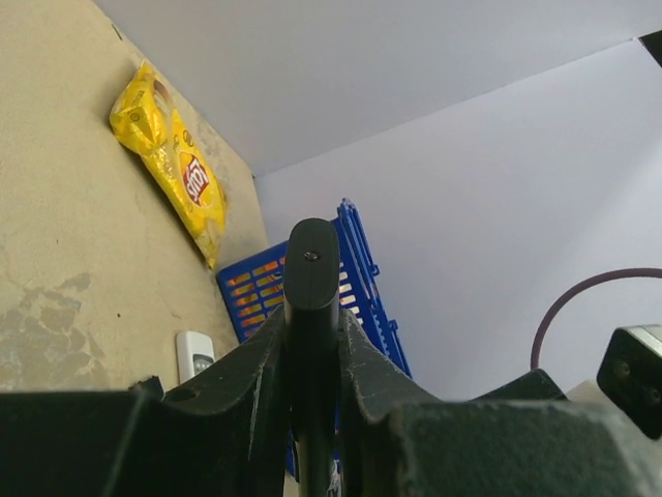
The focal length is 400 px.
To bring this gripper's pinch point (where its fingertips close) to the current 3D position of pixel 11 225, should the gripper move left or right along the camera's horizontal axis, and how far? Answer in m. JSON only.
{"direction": "left", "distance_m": 0.220}

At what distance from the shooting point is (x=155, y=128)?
45.1cm

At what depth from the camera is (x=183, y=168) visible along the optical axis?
0.532 m

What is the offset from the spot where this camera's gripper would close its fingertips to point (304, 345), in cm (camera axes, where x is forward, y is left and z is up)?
(-4.6, 0.0, 0.1)

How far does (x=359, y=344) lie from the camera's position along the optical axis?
10.9 cm

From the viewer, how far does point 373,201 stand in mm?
924

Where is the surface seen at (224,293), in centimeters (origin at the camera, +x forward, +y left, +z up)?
(56.9, 15.9, -5.9)

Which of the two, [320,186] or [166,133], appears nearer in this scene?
[166,133]

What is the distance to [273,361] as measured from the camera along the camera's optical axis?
97mm

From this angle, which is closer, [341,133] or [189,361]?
[189,361]

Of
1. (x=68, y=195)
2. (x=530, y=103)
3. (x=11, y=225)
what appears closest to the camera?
(x=11, y=225)

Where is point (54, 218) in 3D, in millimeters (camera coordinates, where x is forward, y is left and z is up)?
(317, 225, 26)

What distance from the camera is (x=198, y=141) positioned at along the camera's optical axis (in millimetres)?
674

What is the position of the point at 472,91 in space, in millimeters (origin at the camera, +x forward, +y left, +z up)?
(916, -308, 366)

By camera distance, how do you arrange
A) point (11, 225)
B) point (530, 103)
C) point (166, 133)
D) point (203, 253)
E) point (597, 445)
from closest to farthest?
point (597, 445), point (11, 225), point (166, 133), point (203, 253), point (530, 103)

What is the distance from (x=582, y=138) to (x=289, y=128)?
631mm

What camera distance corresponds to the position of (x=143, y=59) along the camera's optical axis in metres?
0.564

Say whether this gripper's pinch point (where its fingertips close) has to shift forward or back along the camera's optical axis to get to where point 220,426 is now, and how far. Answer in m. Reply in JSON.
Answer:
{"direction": "back", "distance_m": 0.094}

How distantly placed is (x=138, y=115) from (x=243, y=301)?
0.269 meters

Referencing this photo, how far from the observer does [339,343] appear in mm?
114

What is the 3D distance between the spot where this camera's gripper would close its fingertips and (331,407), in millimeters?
38

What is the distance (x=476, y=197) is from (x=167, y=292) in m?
0.676

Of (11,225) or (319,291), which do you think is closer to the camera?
(319,291)

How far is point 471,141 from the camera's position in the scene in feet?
2.982

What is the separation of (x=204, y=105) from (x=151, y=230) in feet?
1.165

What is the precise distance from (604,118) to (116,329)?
989mm

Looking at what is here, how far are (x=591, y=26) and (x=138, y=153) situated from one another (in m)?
0.904
